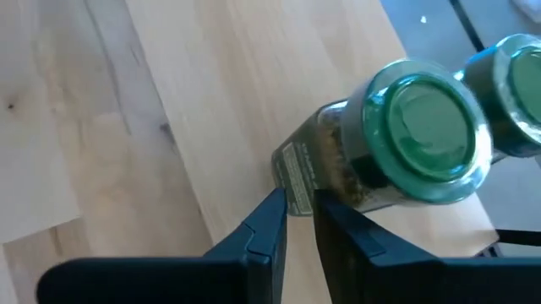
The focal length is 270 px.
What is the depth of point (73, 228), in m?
0.180
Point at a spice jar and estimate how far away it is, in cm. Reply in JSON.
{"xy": [391, 146], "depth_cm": 8.2}
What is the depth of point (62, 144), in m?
0.190
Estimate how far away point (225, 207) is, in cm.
16.3
